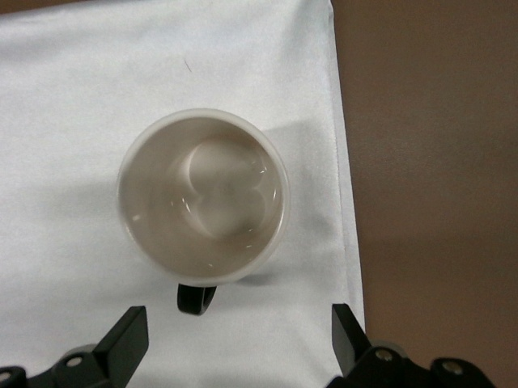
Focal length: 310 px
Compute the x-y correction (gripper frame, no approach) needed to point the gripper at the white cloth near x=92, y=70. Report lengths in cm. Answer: To center the white cloth near x=92, y=70 on the tool axis, the gripper moves 12.5 cm to the left and 15.0 cm up.
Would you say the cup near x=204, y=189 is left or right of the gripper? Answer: Aligning the TCP with the cup near x=204, y=189 requires a shift to the left.
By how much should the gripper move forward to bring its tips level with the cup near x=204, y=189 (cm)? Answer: The cup near x=204, y=189 lies ahead of the gripper tips, along the gripper axis, by 9.4 cm.
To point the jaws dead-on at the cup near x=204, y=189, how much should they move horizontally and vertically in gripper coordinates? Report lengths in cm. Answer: To center the cup near x=204, y=189 on the tool axis, the gripper moves 3.4 cm to the left and 5.4 cm up.
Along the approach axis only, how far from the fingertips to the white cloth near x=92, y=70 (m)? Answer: Along the tool axis, the white cloth near x=92, y=70 sits beyond the tool tip by 0.107 m.
